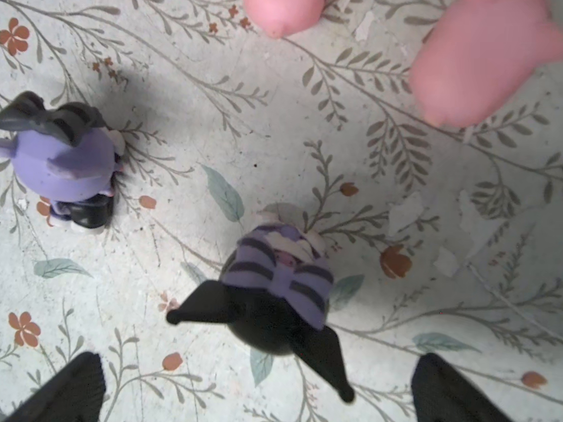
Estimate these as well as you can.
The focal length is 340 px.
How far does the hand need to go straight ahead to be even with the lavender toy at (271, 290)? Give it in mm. 8 millimetres
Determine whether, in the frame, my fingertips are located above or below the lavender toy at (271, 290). below
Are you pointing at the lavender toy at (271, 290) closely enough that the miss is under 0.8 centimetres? nope
